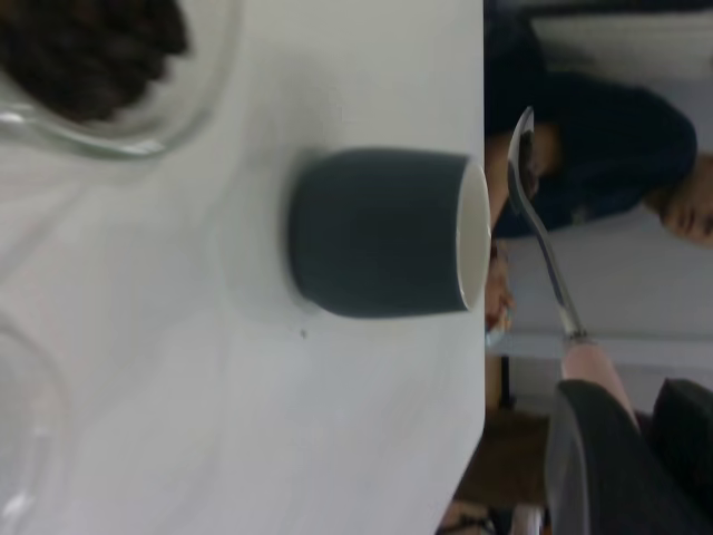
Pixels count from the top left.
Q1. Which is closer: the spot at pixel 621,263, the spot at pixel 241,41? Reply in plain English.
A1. The spot at pixel 241,41, by the look of it.

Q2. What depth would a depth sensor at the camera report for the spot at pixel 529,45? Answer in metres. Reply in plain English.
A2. Somewhere near 1.260m.

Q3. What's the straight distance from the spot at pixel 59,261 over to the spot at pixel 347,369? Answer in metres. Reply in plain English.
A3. Somewhere around 0.239m.

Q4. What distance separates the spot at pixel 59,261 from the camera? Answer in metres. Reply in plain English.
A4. Its depth is about 0.211m.

